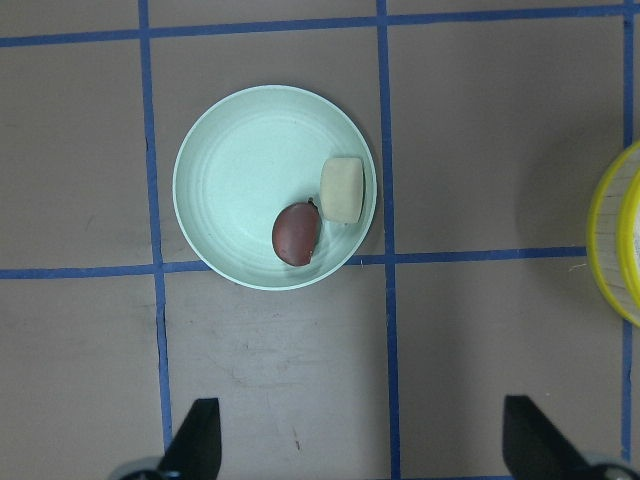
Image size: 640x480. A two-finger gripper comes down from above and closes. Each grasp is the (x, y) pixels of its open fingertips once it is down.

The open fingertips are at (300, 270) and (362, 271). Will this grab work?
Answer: No

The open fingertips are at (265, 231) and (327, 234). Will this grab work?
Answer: Yes

